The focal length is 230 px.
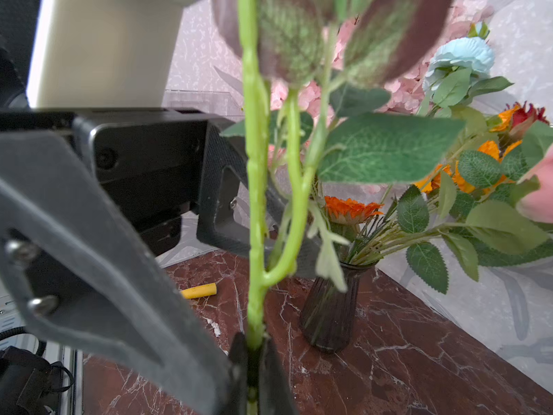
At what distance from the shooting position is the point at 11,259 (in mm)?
56

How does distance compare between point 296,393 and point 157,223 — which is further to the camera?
point 296,393

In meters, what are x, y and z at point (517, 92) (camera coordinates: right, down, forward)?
(0.406, -0.183, 0.447)

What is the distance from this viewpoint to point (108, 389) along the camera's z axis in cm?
35.6

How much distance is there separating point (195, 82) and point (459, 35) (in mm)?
525

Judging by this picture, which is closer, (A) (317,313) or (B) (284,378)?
(B) (284,378)

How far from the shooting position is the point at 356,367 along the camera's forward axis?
0.455m

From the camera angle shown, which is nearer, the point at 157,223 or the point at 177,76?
the point at 157,223

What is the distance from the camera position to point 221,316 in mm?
497

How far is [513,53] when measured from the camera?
44.1cm

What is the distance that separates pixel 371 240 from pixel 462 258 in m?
0.156

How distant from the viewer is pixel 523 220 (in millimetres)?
163

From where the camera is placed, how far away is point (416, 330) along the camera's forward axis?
0.541 metres

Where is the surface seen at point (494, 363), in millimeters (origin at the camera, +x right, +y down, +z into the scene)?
(419, 284, 503)

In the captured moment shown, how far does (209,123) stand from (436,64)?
1.334 feet

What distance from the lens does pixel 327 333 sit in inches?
17.82

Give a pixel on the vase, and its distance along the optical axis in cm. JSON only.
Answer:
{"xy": [328, 312], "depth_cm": 43.9}

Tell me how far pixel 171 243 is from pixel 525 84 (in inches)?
23.73
